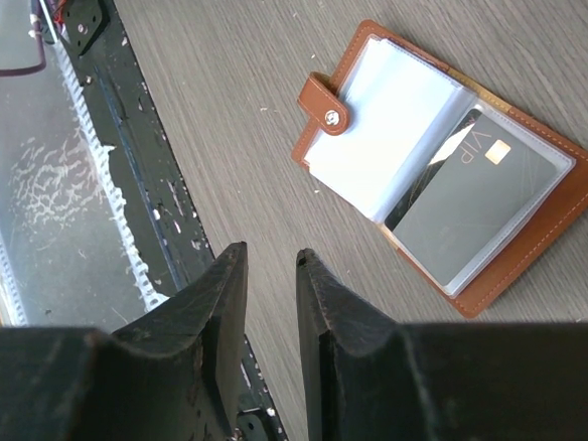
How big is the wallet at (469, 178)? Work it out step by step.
Physical size: about 15.4 cm
Edges: (341, 61), (545, 248)
Apparent size = sqrt((545 - 341)^2 + (248 - 61)^2) = 277 px
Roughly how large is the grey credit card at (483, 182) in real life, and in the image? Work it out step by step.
Physical size: about 8.8 cm
Edges: (418, 262), (523, 135)
Apparent size = sqrt((523 - 418)^2 + (262 - 135)^2) = 165 px
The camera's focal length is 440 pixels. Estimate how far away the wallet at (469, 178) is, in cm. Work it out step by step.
Distance = focal length * physical size / apparent size = 440 * 15.4 / 277 = 24.5 cm
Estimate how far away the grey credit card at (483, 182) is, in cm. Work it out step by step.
Distance = focal length * physical size / apparent size = 440 * 8.8 / 165 = 23.5 cm
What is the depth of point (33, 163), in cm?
60.2
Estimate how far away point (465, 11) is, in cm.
24.0
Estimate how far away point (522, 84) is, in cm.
22.7
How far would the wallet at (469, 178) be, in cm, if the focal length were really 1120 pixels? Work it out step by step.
Distance = focal length * physical size / apparent size = 1120 * 15.4 / 277 = 62.3 cm
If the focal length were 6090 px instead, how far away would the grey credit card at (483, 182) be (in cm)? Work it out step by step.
Distance = focal length * physical size / apparent size = 6090 * 8.8 / 165 = 324.8 cm
